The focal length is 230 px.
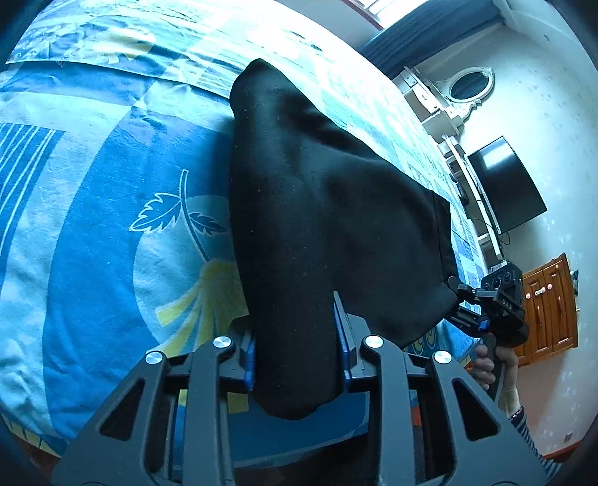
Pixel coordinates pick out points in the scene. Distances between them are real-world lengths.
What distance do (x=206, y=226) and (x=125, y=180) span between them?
0.063 meters

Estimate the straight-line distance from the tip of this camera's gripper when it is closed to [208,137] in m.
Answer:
0.140

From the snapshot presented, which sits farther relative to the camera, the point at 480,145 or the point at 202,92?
the point at 480,145

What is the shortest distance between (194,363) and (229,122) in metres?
0.190

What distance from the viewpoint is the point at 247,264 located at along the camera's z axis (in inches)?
3.53

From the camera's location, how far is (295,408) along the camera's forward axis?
68mm

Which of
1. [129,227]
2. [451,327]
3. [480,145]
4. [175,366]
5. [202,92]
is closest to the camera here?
[175,366]

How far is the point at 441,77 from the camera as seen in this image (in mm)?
2011

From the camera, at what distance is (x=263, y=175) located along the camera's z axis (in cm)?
9.9

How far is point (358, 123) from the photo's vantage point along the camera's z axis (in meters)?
0.380

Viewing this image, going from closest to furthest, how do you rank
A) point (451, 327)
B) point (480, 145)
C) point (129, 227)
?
point (129, 227)
point (451, 327)
point (480, 145)

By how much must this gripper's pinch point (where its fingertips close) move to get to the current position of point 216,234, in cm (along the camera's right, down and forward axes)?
(-5.0, -3.9, 0.4)

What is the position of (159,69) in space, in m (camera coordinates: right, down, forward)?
(-0.142, -0.175, 0.151)

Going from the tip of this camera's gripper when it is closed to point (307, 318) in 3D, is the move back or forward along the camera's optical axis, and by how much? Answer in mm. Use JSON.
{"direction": "back", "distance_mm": 48}

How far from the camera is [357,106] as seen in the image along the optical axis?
428 mm

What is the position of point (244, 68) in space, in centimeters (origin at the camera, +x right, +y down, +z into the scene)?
(-7.2, -22.9, 23.4)

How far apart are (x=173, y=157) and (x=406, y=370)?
173 millimetres

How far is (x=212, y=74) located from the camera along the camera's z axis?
0.193 meters

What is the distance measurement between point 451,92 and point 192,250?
3.240m

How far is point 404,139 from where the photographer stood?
0.566 m

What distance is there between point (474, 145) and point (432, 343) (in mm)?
2482

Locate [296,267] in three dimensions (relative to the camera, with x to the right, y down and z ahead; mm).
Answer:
(-1, 10, 88)

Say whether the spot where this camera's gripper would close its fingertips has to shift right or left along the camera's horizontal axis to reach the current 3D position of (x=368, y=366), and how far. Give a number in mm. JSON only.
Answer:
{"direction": "right", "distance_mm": 24}

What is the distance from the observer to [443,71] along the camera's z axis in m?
1.979

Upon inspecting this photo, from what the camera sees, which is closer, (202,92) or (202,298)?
(202,298)

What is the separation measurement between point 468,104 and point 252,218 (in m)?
2.984

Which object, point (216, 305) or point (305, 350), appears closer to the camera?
point (305, 350)
